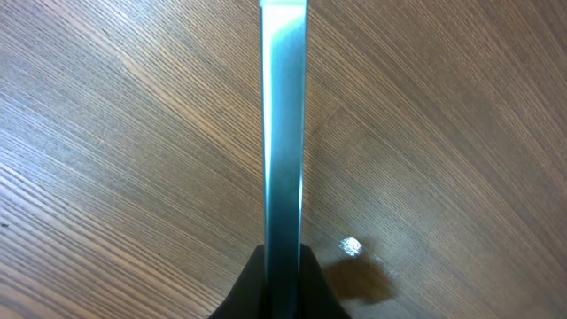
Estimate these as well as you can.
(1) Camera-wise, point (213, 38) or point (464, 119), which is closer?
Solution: point (213, 38)
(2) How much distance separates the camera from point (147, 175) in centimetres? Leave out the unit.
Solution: 25.4
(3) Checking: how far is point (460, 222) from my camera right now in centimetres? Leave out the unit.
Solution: 32.1
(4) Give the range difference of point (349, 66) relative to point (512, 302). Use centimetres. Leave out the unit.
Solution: -11.1
